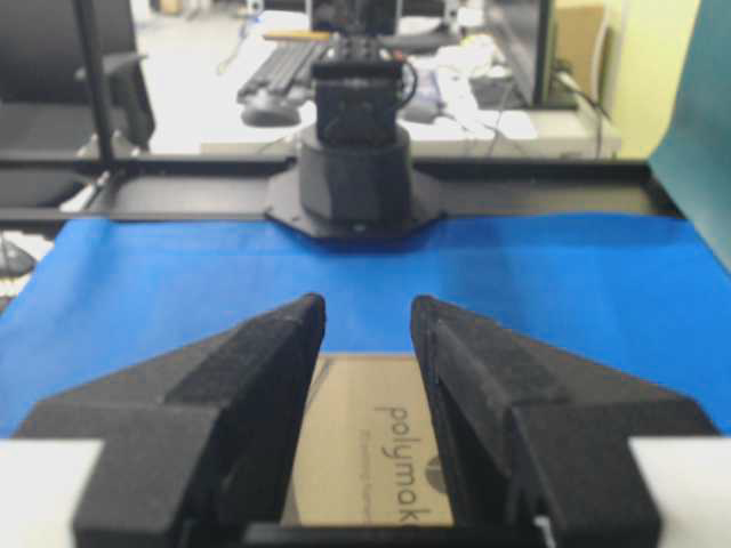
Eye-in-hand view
Estimate the distance between the camera and pixel [586, 38].
1679 millimetres
So how far away from us is the box at pixel [366, 438] in this picture?
364 millimetres
What's farther from the viewpoint: pixel [454, 196] or pixel [489, 275]?
Pixel [454, 196]
does pixel [666, 324] sit closer to the lens than pixel [547, 180] does
Yes or no?
Yes
